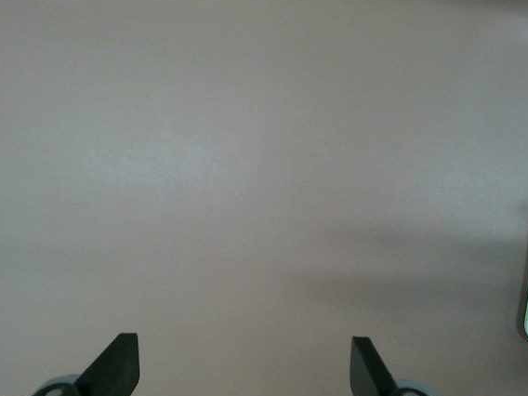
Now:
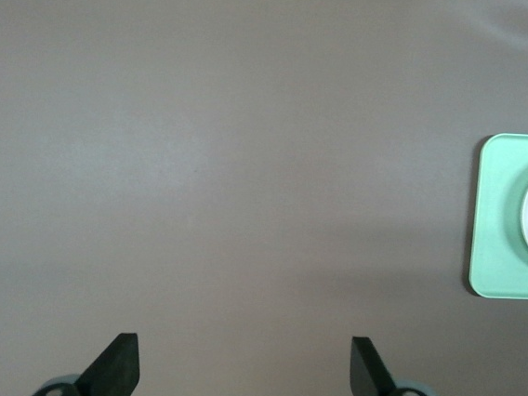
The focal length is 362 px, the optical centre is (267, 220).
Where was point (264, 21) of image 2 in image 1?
[321, 43]
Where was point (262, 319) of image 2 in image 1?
[299, 350]
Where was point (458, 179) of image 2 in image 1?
[518, 218]
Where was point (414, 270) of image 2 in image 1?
[463, 311]
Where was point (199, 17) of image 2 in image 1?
[254, 36]
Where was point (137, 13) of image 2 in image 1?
[191, 30]
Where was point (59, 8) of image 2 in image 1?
[116, 23]
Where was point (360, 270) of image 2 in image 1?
[405, 307]
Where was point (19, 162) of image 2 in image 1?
[65, 174]
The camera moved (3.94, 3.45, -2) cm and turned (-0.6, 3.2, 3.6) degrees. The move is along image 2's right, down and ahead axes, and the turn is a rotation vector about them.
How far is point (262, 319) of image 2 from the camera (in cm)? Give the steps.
Match in image 1: (299, 350)
Lens distortion: small
Corrected for the turn = (299, 350) rotated by (0.6, -3.2, -3.6) degrees = (287, 344)
Shift in x = 287 − 262 = 25 px
Pixels from centre = 287 − 267 = 20 px
Depth = (focal length × move right − pixels from centre × move ahead) / shift = (362 × 3.94 − 20 × (-2)) / 25 = (1426.28 − (-40)) / 25 = 1466.28 / 25 = 58.7 cm
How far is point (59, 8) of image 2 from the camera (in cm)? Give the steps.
Match in image 1: (116, 23)
Lens distortion: small
Corrected for the turn = (116, 23) rotated by (0.6, -3.2, -3.6) degrees = (78, 24)
Shift in x = 78 − 59 = 19 px
Pixels from centre = 78 − 267 = -189 px
Depth = (focal length × move right − pixels from centre × move ahead) / shift = (362 × 3.94 − (-189) × (-2)) / 19 = (1426.28 − 378) / 19 = 1048.28 / 19 = 55.2 cm
